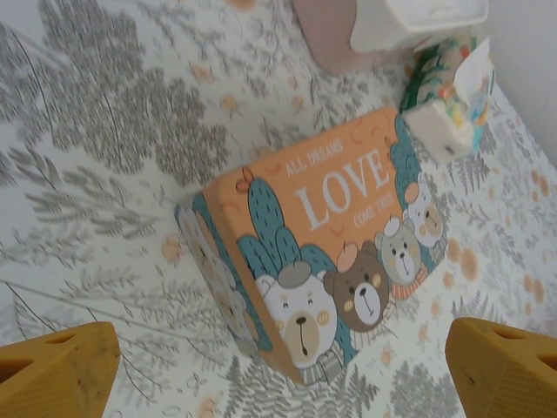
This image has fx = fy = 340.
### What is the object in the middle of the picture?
Box

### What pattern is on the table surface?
Grey leaves and orange spots

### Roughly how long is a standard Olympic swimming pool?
An Olympic swimming pool is 50 metres long.

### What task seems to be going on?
Picking up an object

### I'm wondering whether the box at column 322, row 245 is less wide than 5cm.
Nope.

